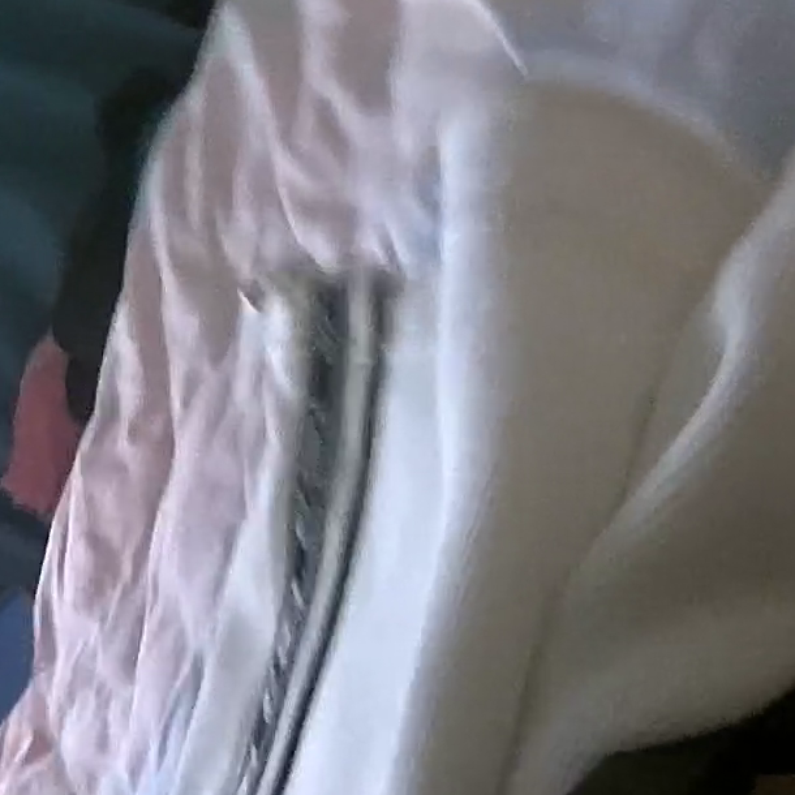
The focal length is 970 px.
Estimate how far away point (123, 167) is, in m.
1.363
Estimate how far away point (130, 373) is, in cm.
58.6
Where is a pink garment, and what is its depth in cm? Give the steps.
Location: (46, 435)
Edges: (32, 513), (59, 347)
Apparent size = sqrt((59 - 32)^2 + (513 - 347)^2) = 168 px
True size: about 26.2 cm
Depth = focal length * true size / apparent size = 970 * 26.2 / 168 = 151.3 cm
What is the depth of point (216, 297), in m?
0.518
